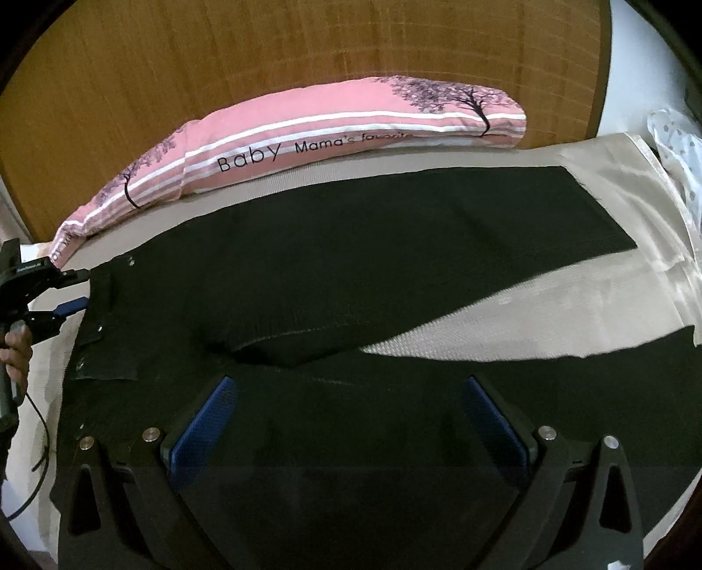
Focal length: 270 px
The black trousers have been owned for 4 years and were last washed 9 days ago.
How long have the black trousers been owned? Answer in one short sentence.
The black trousers have been owned for 4 years.
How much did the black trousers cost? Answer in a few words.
Can't tell from the photo.
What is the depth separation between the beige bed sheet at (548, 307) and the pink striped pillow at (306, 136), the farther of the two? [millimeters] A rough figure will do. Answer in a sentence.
Subtracting the depth of the beige bed sheet at (548, 307) from that of the pink striped pillow at (306, 136) gives 125 mm.
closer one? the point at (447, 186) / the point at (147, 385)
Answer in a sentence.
Of the two, the point at (447, 186) and the point at (147, 385), the one nearest the camera is the point at (147, 385).
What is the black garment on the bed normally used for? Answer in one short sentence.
It is worn to cover the legs.
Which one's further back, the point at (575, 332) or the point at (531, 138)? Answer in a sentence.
Ranking the point at (575, 332) and the point at (531, 138) by depth, the farther comes out as the point at (531, 138).
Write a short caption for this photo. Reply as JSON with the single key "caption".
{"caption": "Black trousers laid out on a beige bed sheet"}
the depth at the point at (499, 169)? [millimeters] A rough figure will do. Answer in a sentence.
The point at (499, 169) appears at a camera distance of 308 mm.
